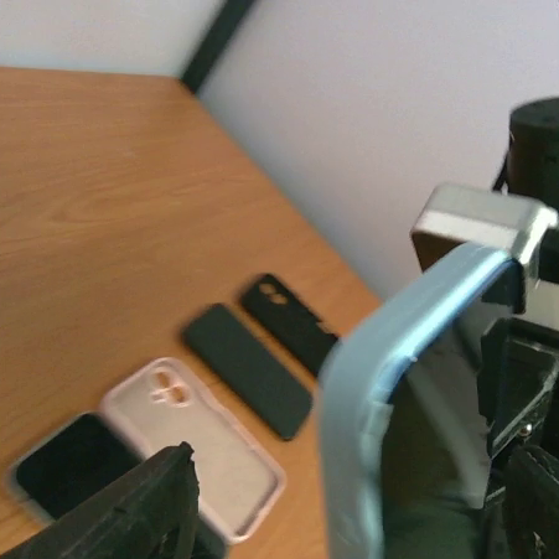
what's the forward distance to the phone at 79,459 from the fingertips along the gripper's pointing direction
(in cm) Leave out the unit.

17.3

I need the approach-axis distance from the fingertips to the case at 162,408. (in cm) Leave out the unit.

24.5

Which way, and how far, should the hand shift sideways to be centered on the case at 162,408 in cm? Leave out the unit. Use signs: + is right.

-15.1

